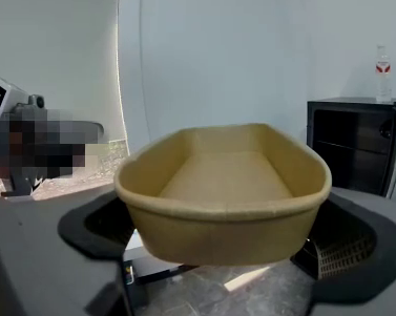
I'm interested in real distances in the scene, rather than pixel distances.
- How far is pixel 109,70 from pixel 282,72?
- Pixel 109,70 and pixel 282,72 sit about 101.8 cm from each other.
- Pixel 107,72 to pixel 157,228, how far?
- The 3D distance between pixel 107,72 and pixel 157,228 comes to 90.6 cm.
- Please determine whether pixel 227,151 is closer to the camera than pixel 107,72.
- yes
